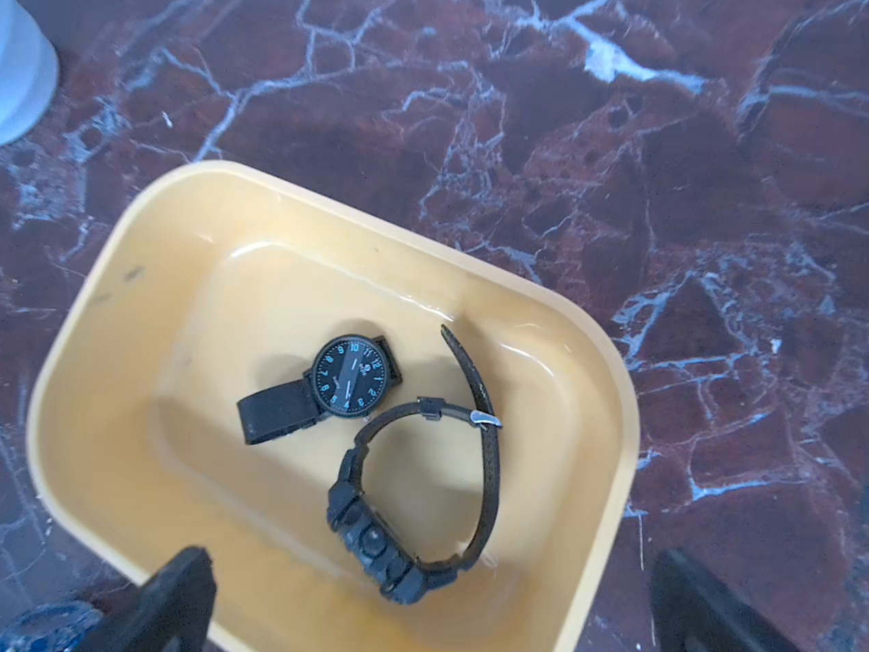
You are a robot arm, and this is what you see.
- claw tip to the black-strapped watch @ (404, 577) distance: 0.10 meters
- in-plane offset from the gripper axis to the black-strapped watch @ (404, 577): 0.01 meters to the left and 0.08 meters down
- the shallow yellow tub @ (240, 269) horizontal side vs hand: Left
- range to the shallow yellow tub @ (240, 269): 0.27 meters
